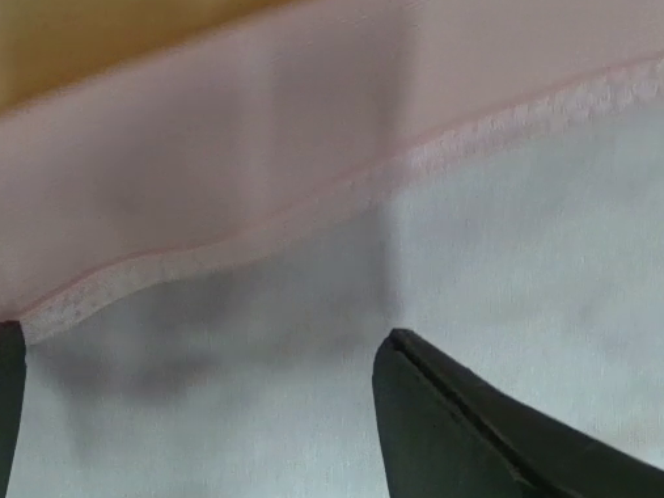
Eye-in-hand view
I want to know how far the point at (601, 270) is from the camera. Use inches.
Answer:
6.4 inches
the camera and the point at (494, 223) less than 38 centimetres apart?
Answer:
yes
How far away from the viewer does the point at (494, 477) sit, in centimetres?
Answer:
9.1 centimetres
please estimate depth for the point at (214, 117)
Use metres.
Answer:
0.139 metres
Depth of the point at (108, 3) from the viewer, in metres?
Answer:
0.137 metres
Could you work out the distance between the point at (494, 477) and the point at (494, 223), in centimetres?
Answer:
7.2 centimetres
